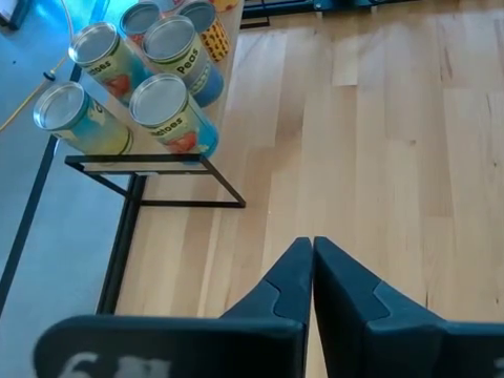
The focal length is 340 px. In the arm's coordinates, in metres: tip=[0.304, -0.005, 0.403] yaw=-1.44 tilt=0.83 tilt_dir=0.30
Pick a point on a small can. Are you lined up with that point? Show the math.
Small can: at (166, 111)
Where the gripper would land if it went straight down: (339, 336)
Error right in the image ≈ -0.161 m
Error up in the image ≈ 0.210 m
Image right, in the arm's axes = (cos(yaw), sin(yaw)) = (cos(-1.44), sin(-1.44)) = (0.130, -0.991)
Image up, in the arm's axes = (-sin(yaw), cos(yaw)) = (0.991, 0.130)
Move = error right × image right + error up × image up = -0.161 × (0.130, -0.991) + 0.210 × (0.991, 0.130) = (0.187, 0.187) m
Target = tip + move = (0.304, -0.005) + (0.187, 0.187) = (0.491, 0.182) m
Length of the move = √(0.187² + 0.187²) = 0.264 m
Lined up (within 0.02 m)? 0.264 ≥ 0.02, so no
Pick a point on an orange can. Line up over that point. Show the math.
Orange can: at (213, 40)
Where the gripper would land if it went straight down: (339, 336)
Error right in the image ≈ -0.138 m
Error up in the image ≈ 0.369 m
Image right, in the arm's axes = (cos(yaw), sin(yaw)) = (cos(-1.44), sin(-1.44)) = (0.130, -0.991)
Image up, in the arm's axes = (-sin(yaw), cos(yaw)) = (0.991, 0.130)
Move = error right × image right + error up × image up = -0.138 × (0.130, -0.991) + 0.369 × (0.991, 0.130) = (0.348, 0.185) m
Target = tip + move = (0.304, -0.005) + (0.348, 0.185) = (0.652, 0.180) m
Length of the move = √(0.348² + 0.185²) = 0.394 m
Lined up already (within 0.02 m)? 0.394 ≥ 0.02, so no
